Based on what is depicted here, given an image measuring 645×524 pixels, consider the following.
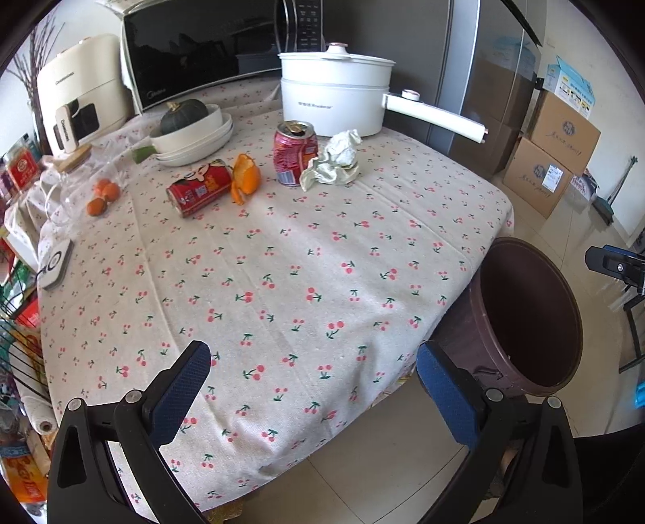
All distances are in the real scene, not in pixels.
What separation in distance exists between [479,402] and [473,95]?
0.656 meters

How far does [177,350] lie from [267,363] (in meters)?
0.086

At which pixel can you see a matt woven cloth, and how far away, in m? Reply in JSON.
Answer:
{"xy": [306, 258], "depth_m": 0.255}

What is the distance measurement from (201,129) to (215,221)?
0.204 meters

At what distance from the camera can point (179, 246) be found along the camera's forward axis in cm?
26.5

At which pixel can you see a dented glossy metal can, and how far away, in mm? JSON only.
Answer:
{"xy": [294, 153], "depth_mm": 296}

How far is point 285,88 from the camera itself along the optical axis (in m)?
0.376

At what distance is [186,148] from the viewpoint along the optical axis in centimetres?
34.6

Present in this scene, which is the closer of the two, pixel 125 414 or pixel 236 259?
pixel 125 414

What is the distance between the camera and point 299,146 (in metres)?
0.281

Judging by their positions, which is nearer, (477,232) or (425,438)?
(477,232)

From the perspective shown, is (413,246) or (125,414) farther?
(413,246)

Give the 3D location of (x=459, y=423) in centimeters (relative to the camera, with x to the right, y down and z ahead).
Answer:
(4.9, 5.1, 6.1)

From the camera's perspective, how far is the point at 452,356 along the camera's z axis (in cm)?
32.5

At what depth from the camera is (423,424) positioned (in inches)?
15.83

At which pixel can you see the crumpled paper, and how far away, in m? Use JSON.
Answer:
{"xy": [332, 163], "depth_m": 0.306}

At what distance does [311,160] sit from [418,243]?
0.169 meters

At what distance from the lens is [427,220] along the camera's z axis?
28.4 cm

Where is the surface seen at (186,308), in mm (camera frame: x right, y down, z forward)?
(-127, 36, 218)

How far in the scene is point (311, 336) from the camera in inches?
8.05
